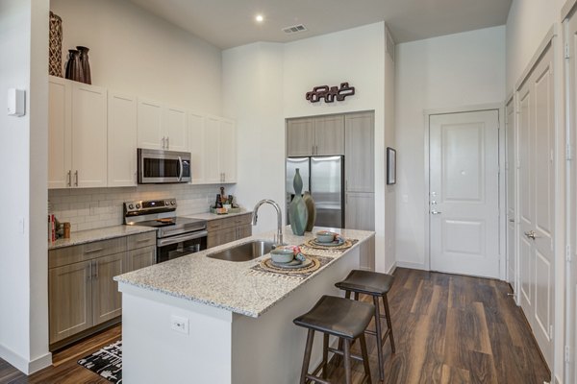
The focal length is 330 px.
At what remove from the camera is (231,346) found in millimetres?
1492

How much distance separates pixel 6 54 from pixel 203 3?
85.6 inches

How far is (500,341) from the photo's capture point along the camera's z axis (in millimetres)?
2900

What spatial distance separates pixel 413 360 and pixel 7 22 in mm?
4141

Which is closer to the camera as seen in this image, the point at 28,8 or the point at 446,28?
the point at 28,8

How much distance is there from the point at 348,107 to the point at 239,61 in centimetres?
194

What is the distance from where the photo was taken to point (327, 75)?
477 centimetres

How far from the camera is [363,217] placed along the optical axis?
458 centimetres

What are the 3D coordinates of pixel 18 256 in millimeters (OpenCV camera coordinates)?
(-2037, 490, 2477)

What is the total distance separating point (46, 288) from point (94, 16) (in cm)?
284

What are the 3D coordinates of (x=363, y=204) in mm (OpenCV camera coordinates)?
(1052, 181, 4570)

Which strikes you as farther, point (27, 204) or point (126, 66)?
point (126, 66)

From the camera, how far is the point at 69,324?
2.73 metres

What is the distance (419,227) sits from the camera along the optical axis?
511 centimetres

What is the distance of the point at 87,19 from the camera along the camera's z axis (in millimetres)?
3467

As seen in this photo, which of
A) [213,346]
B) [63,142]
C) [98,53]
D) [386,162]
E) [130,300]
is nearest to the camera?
[213,346]

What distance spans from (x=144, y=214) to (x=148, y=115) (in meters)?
1.19

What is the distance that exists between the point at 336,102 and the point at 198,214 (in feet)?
8.39

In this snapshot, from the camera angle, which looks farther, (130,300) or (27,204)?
(27,204)

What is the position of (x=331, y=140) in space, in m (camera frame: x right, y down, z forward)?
(0.62, -0.75, 4.78)

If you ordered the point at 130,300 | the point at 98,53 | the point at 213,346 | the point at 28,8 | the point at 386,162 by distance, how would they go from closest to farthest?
the point at 213,346, the point at 130,300, the point at 28,8, the point at 98,53, the point at 386,162

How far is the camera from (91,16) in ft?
11.5

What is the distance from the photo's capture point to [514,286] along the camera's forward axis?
3.84 meters
